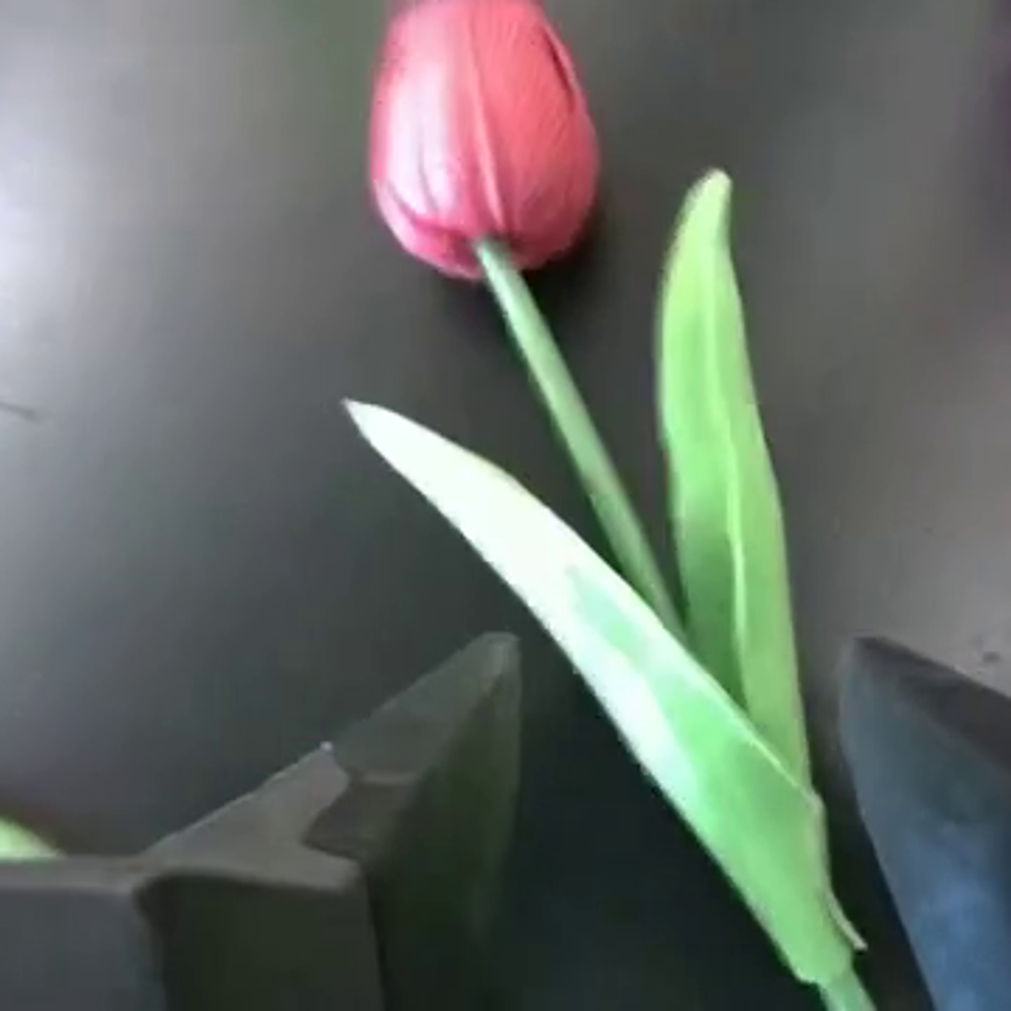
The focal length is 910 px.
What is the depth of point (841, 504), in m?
0.139
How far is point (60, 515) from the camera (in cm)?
15.4
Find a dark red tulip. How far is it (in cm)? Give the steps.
Position in the image: (490, 139)
Edge pixels: (369, 140), (596, 140)
Apparent span = 596 - 369 = 227 px
True span ≈ 3.4 cm
Depth = focal length × true span / apparent span = 910 × 3.4 / 227 = 13.6 cm
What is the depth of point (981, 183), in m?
0.147
